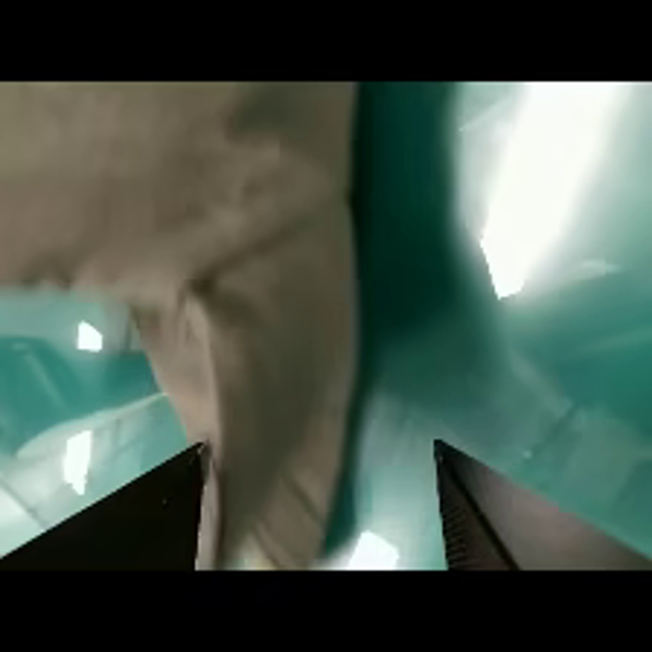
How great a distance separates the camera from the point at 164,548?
0.137 metres

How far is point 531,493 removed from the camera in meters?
0.136

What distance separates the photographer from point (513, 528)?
12.6 cm

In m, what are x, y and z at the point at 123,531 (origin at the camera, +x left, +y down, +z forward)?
(0.028, 0.030, 0.117)

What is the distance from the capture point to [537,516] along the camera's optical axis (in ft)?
0.409

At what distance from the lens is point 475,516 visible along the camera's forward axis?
0.471 feet

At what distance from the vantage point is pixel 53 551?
10.8cm

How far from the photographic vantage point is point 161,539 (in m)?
0.135

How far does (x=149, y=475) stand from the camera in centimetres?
14.3

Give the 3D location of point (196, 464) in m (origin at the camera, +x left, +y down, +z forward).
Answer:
(0.020, 0.024, 0.154)

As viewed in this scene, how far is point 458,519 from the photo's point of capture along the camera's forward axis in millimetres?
157

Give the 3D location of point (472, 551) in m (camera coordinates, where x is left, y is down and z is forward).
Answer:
(-0.042, 0.042, 0.148)
